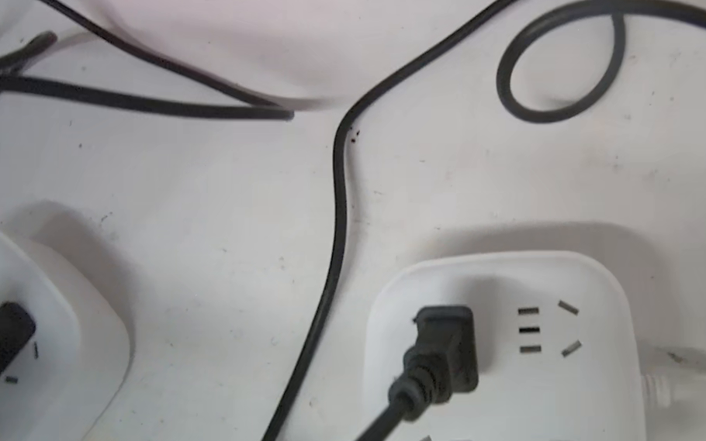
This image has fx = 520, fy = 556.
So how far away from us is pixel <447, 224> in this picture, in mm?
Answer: Around 229 millimetres.
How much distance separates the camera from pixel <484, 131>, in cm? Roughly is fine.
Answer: Around 24 centimetres.
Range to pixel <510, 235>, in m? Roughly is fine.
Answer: Around 0.22 metres.
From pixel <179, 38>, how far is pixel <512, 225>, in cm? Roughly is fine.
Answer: Around 21 centimetres.
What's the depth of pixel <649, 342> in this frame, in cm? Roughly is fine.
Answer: Around 18 centimetres.
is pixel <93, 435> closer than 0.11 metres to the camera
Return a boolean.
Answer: False
